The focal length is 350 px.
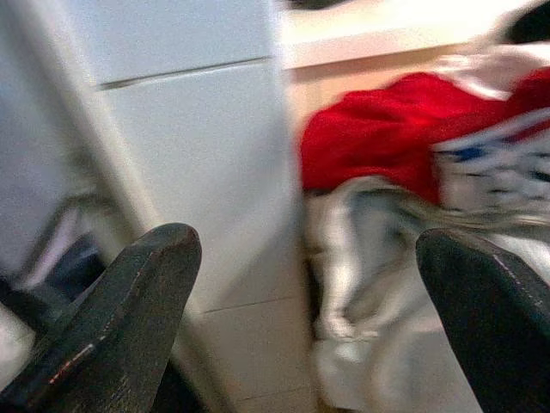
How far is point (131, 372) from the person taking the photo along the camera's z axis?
65mm

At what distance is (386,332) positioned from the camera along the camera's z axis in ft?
0.861

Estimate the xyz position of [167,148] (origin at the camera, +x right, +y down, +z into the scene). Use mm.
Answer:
(-79, -43, 248)

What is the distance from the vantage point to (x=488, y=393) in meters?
0.072

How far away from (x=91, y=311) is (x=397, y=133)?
0.308m

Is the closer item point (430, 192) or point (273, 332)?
point (430, 192)

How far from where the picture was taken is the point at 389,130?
1.072ft

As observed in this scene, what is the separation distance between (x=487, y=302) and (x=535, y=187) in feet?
0.701

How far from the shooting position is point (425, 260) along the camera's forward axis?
0.328 feet

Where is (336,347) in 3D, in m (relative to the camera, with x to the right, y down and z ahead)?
(0.046, 0.110, 0.276)

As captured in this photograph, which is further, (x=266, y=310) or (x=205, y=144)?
(x=266, y=310)

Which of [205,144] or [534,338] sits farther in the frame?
[205,144]

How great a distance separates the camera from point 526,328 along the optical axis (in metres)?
0.063

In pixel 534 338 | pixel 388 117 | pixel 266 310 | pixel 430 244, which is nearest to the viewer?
pixel 534 338

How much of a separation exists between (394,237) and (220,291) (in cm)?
18.7

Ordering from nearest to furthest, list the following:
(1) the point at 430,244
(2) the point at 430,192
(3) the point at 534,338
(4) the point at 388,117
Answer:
(3) the point at 534,338
(1) the point at 430,244
(2) the point at 430,192
(4) the point at 388,117

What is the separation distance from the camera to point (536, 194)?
24.0cm

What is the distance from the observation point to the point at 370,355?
265mm

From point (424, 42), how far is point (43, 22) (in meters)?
0.450

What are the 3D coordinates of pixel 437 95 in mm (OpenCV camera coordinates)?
(180, -128, 393)

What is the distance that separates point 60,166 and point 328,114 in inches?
10.21

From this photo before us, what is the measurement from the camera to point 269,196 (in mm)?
305

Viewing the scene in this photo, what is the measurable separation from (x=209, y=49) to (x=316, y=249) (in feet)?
0.592
